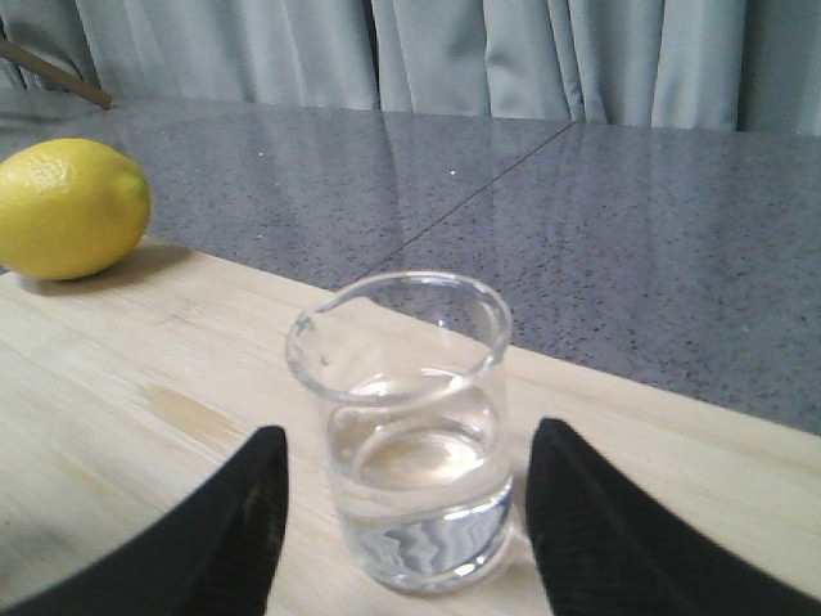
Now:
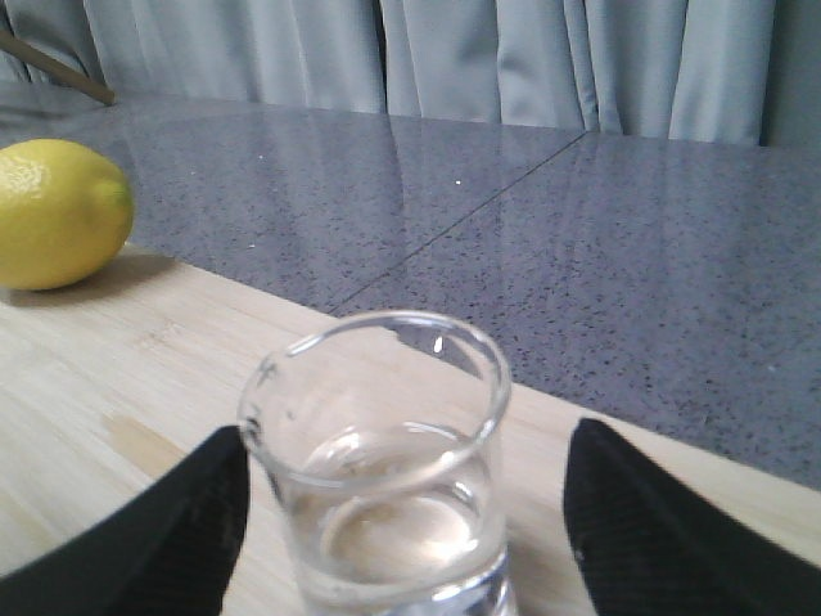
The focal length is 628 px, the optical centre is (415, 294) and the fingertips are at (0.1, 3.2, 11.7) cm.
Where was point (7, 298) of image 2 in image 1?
[34, 289]
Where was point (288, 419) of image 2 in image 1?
[323, 363]
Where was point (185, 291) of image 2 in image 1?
[202, 276]
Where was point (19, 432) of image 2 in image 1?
[63, 403]
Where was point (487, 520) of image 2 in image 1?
[493, 447]
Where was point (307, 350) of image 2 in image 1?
[336, 306]
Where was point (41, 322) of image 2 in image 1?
[69, 307]
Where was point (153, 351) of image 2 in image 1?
[179, 330]
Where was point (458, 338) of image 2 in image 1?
[464, 295]
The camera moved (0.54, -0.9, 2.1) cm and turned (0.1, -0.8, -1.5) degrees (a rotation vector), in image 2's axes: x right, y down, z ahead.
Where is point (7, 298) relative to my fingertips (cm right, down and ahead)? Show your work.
Same point in image 1: (34, 289)
Lens distortion: small
Corrected for the turn = (34, 289) rotated by (-0.1, 0.8, 1.5) degrees = (46, 280)
Shift in x = 46 - 7 = 39 px
Pixels from centre = 46 - 415 = -369 px
Depth = (focal length * move right - pixels from centre * move ahead) / shift = (628 * 0.54 - (-369) * 2.1) / 39 = (339.12 - (-774.9)) / 39 = 1114.02 / 39 = 28.6 cm
Right of the camera: about -18.4 cm
Down from the camera: about 0.2 cm
Offset = (right, down, depth) - fingertips = (-18.4, 0.2, 28.6) - (0.1, 3.2, 11.7) = (-18.5, -3.0, 16.9) cm
Between the fingers? no
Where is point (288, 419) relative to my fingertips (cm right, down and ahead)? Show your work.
Same point in image 1: (323, 363)
Lens distortion: small
Corrected for the turn = (323, 363) rotated by (-0.1, 0.8, 1.5) degrees = (330, 362)
Shift in y = 362 - 419 = -57 px
Pixels from centre = 362 - 294 = 68 px
Depth = (focal length * move down - pixels from centre * move ahead) / shift = (628 * (-0.9) - 68 * 2.1) / (-57) = (-565.2 - 142.8) / (-57) = -708 / (-57) = 12.4 cm
Right of the camera = (x - centre x) * depth / focal length = (288 - 415) * 12.4 / 628 = -2.5 cm
Down from the camera = (y - centre y) * depth / focal length = (419 - 294) * 12.4 / 628 = 2.5 cm
Offset = (right, down, depth) - fingertips = (-2.5, 2.5, 12.4) - (0.1, 3.2, 11.7) = (-2.6, -0.7, 0.7) cm
Between the fingers? maybe
